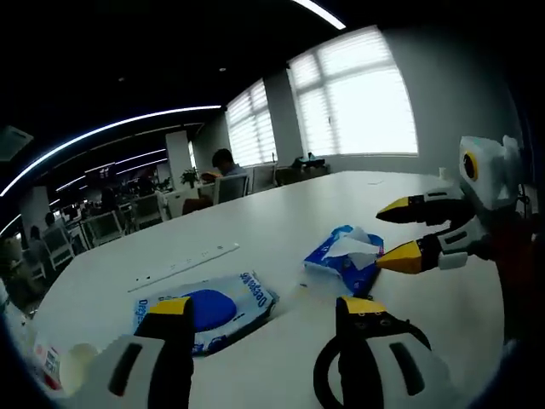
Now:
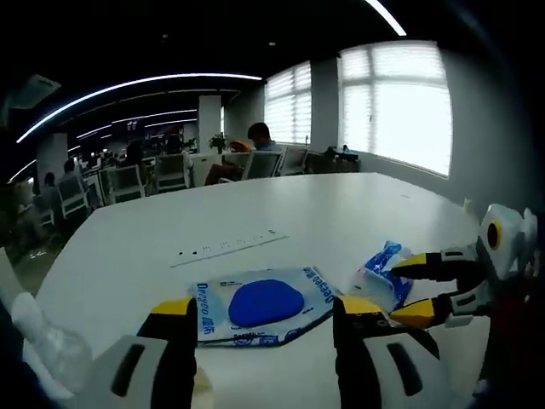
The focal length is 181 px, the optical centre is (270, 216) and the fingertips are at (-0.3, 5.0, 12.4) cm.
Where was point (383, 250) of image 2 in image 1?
[330, 238]
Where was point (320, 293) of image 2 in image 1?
[253, 297]
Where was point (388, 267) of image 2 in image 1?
[331, 254]
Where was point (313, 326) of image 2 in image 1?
[249, 332]
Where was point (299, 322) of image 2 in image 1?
[227, 329]
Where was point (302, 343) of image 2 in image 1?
[238, 350]
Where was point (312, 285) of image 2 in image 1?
[246, 291]
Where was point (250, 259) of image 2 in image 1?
[195, 274]
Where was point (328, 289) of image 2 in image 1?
[260, 291]
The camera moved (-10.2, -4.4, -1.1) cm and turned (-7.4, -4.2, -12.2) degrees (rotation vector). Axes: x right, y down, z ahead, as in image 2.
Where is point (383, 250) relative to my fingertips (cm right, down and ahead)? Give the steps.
In image 1: (330, 238)
Lens distortion: too large to triangulate
Depth by eye: about 28.0 cm
Right of the camera: about 20.9 cm
Down from the camera: about 6.3 cm
Offset = (right, down, depth) - fingertips = (20.9, 6.3, 28.0) - (-0.3, 5.0, 12.4) = (21.2, 1.3, 15.6) cm
Between the fingers? no
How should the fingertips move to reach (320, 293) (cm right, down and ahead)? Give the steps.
In image 1: (253, 297)
Lens distortion: too large to triangulate
Depth by eye: about 25.1 cm
Right of the camera: about 7.7 cm
Down from the camera: about 11.7 cm
Offset = (right, down, depth) - fingertips = (7.7, 11.7, 25.1) - (-0.3, 5.0, 12.4) = (8.0, 6.7, 12.7) cm
Between the fingers? no
